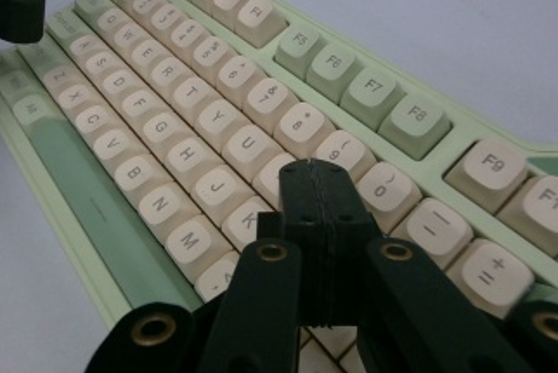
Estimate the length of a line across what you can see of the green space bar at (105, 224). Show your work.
Physical size ≈ 1.8 cm
Edges: (89, 237), (131, 206)
Size in pixels = √((131 − 89)² + (237 − 206)²) = 52 px
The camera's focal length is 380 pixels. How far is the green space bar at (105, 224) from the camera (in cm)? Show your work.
Distance = focal length × physical size / size in pixels = 380 × 1.8 / 52 = 13.2 cm
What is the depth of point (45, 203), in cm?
14.9
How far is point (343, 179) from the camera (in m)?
0.10
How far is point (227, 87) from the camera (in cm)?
15.3
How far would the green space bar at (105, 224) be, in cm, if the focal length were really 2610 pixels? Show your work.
Distance = focal length × physical size / size in pixels = 2610 × 1.8 / 52 = 90.3 cm
